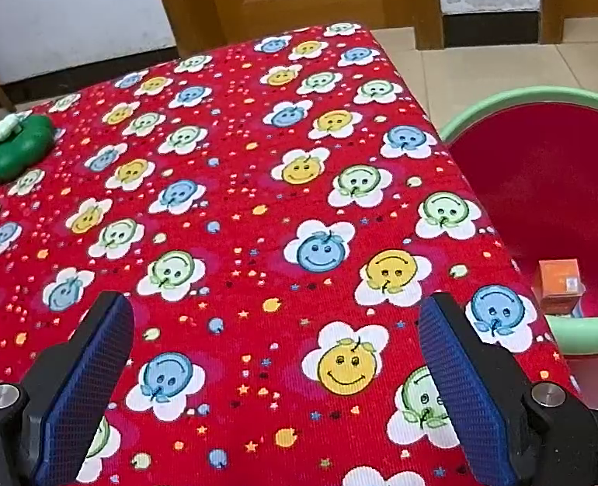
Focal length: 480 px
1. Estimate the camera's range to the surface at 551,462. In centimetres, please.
6.2 cm
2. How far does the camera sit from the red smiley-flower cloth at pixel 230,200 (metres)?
0.307 m
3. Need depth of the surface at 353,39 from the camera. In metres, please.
0.443 m
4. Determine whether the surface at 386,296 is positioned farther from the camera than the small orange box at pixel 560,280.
No
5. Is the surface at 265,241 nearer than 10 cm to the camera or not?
No
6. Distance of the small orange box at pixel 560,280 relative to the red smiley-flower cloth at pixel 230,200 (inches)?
13.8 in
